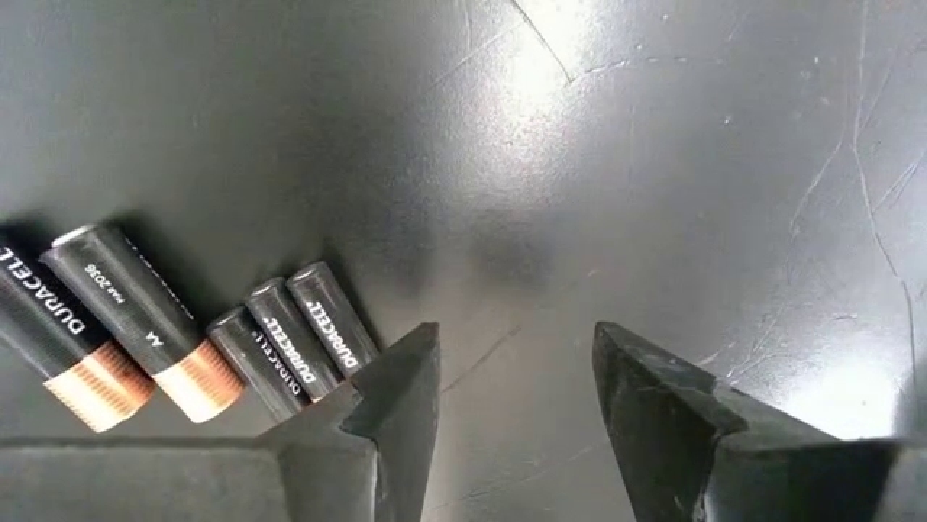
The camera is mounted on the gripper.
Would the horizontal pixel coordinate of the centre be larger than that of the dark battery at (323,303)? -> Yes
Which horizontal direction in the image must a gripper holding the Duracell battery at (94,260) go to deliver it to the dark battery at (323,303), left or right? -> Right
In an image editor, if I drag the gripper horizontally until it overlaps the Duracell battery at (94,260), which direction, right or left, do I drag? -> Left
